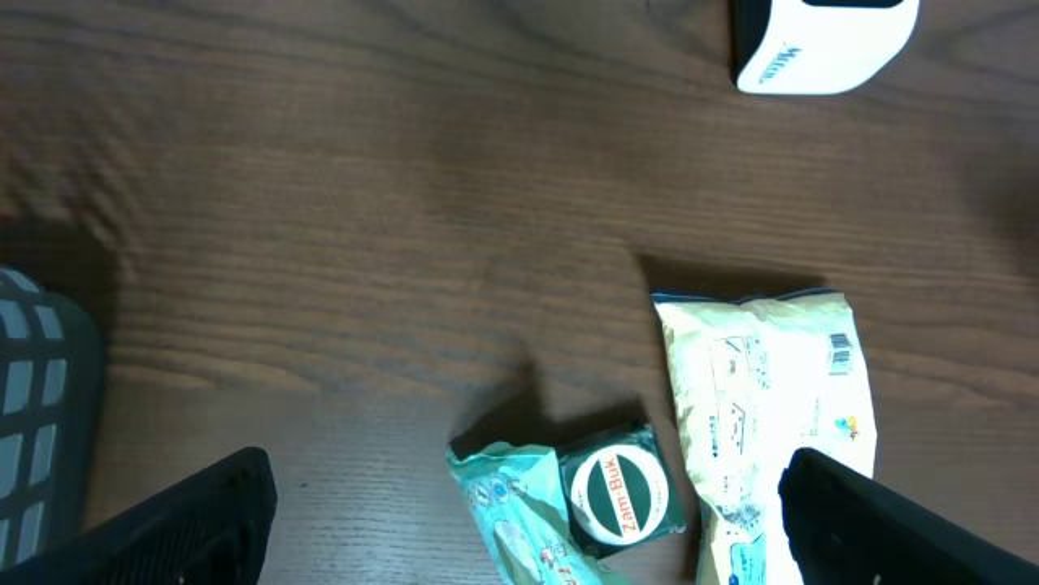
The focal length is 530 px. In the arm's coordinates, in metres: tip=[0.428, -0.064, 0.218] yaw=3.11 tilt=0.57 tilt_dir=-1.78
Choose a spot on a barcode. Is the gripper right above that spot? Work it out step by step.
Barcode: pixel (838, 340)
Spot straight below the gripper: (478, 389)
Gap right in the picture ≈ 0.199 m
Gap up in the picture ≈ 0.031 m
Picture right, in the arm's axes = (cos(yaw), sin(yaw)) = (cos(3.11), sin(3.11)) = (-1.000, 0.032)
Picture up, in the arm's axes = (-sin(yaw), cos(yaw)) = (-0.032, -1.000)
Move = gap right * picture right + gap up * picture up = 0.199 * (-1.000, 0.032) + 0.031 * (-0.032, -1.000) = (-0.200, -0.025) m
Target = tip + move = (0.428, -0.064) + (-0.200, -0.025) = (0.228, -0.089) m
Length of the move = sqrt((-0.200)^2 + (-0.025)^2) = 0.202 m
Lined up (within 0.02 m)? 0.202 >= 0.02, so no
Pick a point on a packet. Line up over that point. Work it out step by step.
Packet: pixel (767, 363)
Spot straight below the gripper: (478, 389)
Gap right in the picture ≈ 0.149 m
Gap up in the picture ≈ 0.018 m
Picture right, in the arm's axes = (cos(yaw), sin(yaw)) = (cos(3.11), sin(3.11)) = (-1.000, 0.032)
Picture up, in the arm's axes = (-sin(yaw), cos(yaw)) = (-0.032, -1.000)
Move = gap right * picture right + gap up * picture up = 0.149 * (-1.000, 0.032) + 0.018 * (-0.032, -1.000) = (-0.150, -0.013) m
Target = tip + move = (0.428, -0.064) + (-0.150, -0.013) = (0.278, -0.077) m
Length of the move = sqrt((-0.150)^2 + (-0.013)^2) = 0.151 m
Already lined up (within 0.02 m)? 0.151 >= 0.02, so no
